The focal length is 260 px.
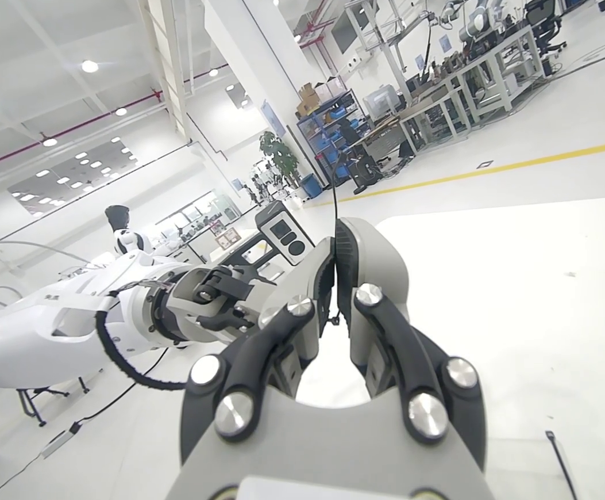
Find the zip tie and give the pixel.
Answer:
(335, 196)

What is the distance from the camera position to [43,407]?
13.601 ft

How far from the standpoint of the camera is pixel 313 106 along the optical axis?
4.254 meters

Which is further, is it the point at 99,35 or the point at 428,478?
the point at 99,35

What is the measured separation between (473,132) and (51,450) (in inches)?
228.67

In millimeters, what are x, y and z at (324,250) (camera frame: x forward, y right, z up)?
(118, 11, 0)

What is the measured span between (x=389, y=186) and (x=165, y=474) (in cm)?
344.0

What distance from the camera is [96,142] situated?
645.1 centimetres

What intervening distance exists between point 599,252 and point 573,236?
48 millimetres

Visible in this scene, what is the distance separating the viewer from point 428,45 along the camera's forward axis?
3.806 m

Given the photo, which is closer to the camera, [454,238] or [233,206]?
[454,238]

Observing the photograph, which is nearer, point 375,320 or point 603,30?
point 375,320

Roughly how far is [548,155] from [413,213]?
1.124m

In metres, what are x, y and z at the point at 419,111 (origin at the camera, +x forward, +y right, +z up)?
(3.461, 1.745, 2.063)

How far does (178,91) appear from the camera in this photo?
6017mm

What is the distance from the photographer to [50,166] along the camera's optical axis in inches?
244.52

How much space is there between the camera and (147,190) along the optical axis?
6580 mm

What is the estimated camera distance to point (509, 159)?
6.689 ft

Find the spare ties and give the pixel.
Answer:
(571, 488)
